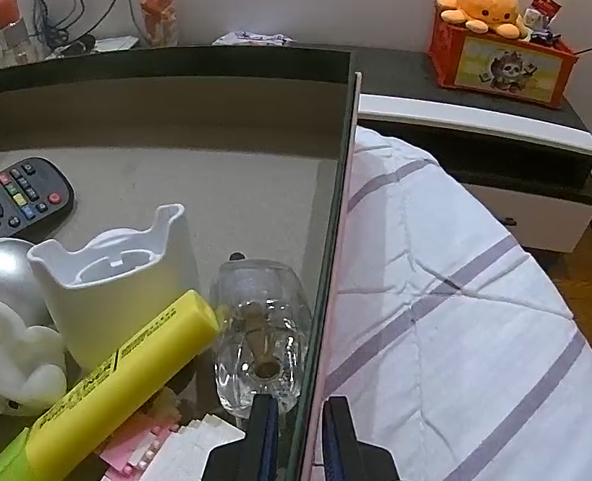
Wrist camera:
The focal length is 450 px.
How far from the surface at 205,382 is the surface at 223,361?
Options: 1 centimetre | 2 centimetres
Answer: 2 centimetres
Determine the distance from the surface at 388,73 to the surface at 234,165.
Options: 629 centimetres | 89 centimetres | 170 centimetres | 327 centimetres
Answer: 89 centimetres
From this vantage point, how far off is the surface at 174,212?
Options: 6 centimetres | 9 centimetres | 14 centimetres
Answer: 14 centimetres
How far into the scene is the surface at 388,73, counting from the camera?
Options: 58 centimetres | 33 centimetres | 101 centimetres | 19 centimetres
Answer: 101 centimetres
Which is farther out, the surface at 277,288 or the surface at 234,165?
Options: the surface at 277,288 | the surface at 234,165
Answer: the surface at 234,165
